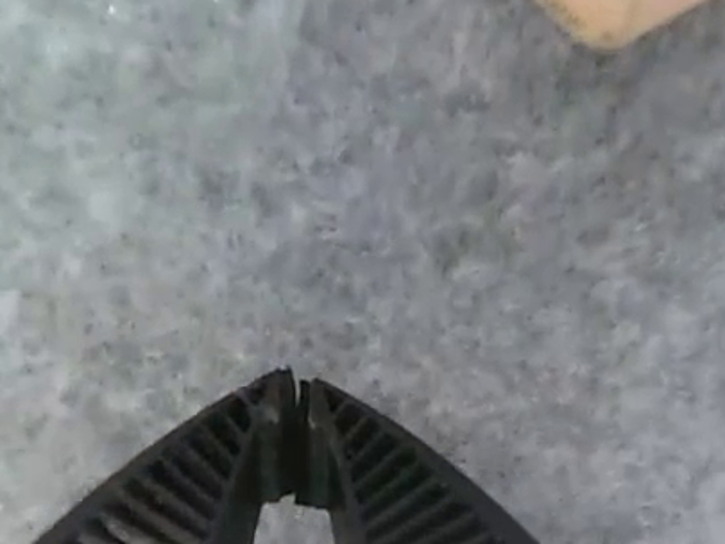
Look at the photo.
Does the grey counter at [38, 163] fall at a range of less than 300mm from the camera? Yes.
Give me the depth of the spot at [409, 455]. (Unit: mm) Approximately 109mm.
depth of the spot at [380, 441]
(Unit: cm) Approximately 11.2cm.
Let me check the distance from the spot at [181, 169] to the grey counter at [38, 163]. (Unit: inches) Approximately 0.8in.
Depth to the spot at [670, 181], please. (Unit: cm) Approximately 13.3cm.
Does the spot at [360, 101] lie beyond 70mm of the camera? Yes.
